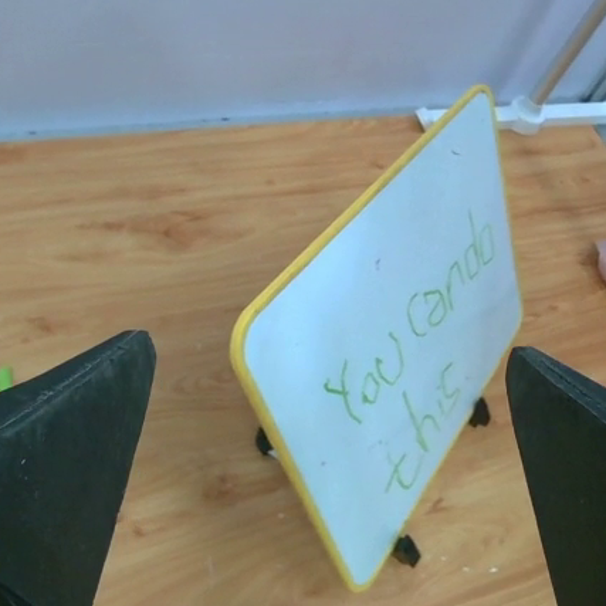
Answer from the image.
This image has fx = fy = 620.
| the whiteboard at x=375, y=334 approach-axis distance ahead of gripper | 16.7 cm |
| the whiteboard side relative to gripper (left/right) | Right |
